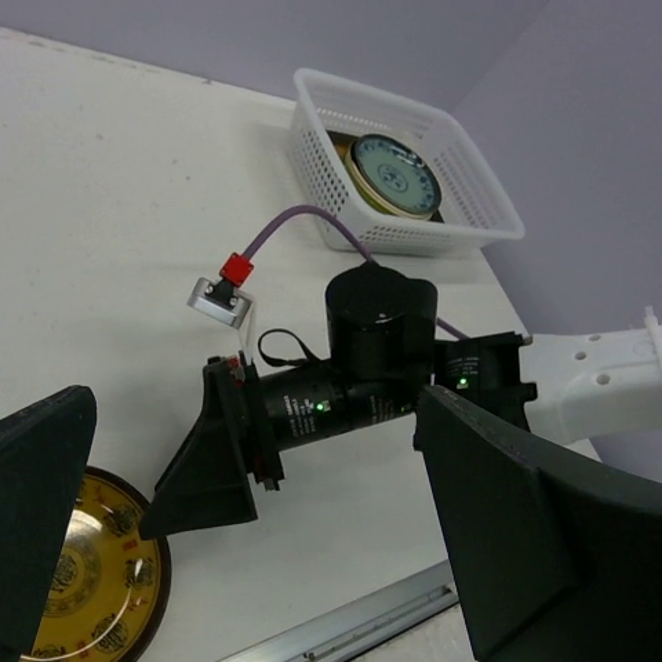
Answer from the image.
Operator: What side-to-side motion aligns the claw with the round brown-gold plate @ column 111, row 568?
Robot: Something like 0.111 metres to the left.
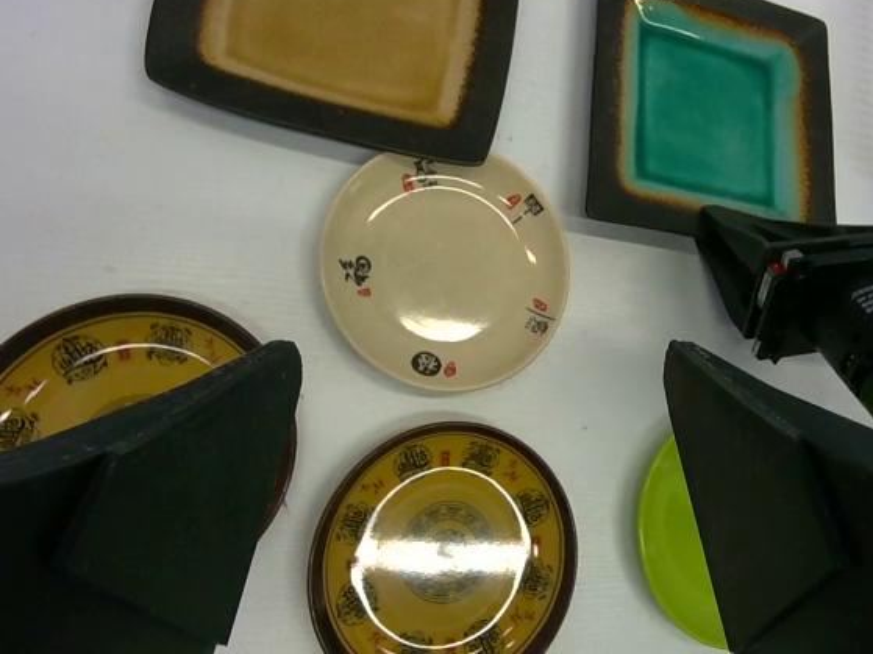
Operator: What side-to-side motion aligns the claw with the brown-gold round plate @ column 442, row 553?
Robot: Something like 0.028 metres to the left.
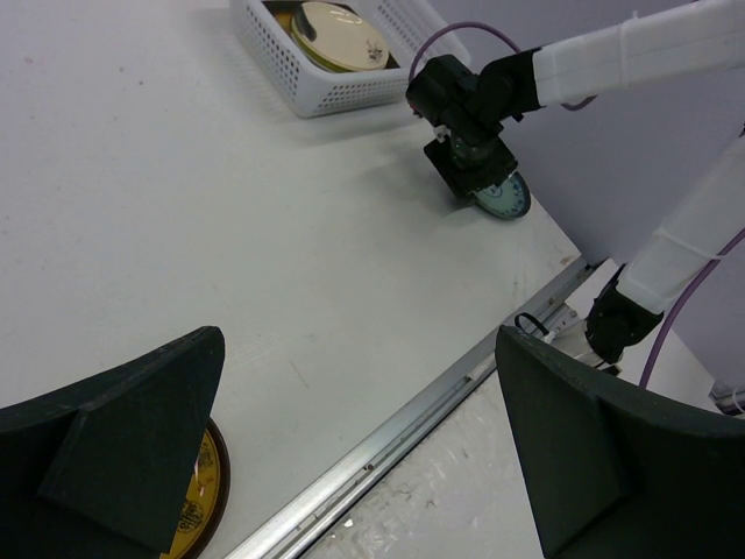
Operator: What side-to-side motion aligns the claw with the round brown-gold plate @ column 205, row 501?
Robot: Something like 0.126 metres to the left.
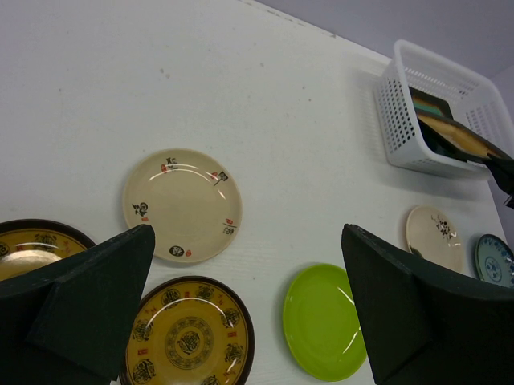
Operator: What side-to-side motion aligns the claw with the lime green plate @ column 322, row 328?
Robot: Something like 0.093 metres to the right.
